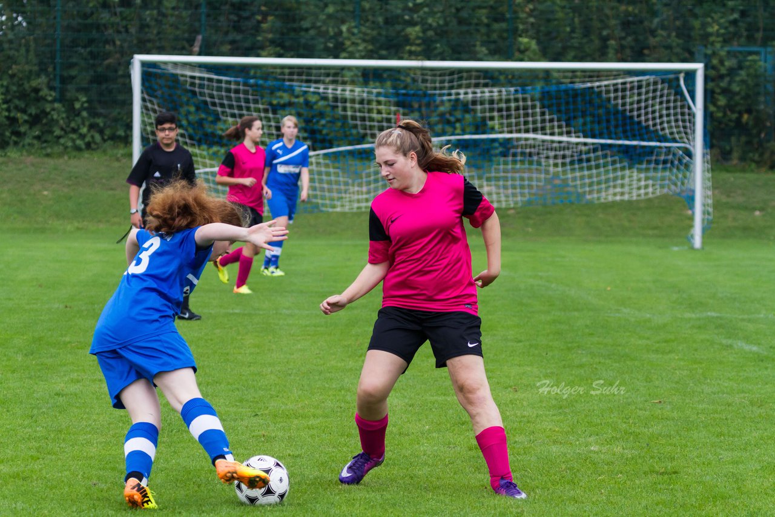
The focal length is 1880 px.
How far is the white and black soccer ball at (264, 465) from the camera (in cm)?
832.8
